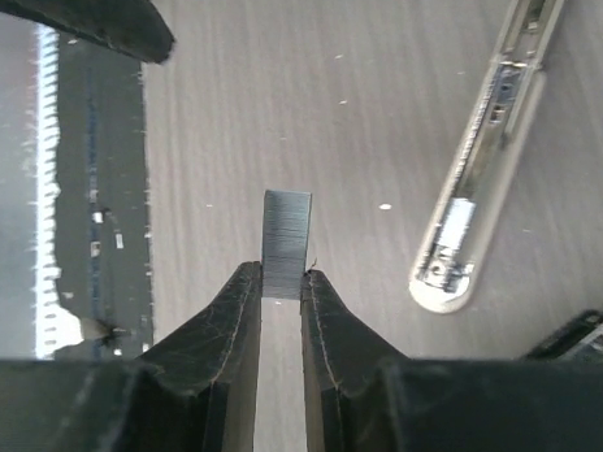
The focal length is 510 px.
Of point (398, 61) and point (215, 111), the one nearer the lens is point (398, 61).
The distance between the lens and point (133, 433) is 1.5 inches.
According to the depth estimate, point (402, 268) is 12.5 inches from the camera.
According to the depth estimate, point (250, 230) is 14.4 inches from the camera.
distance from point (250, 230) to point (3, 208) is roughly 10.8 inches
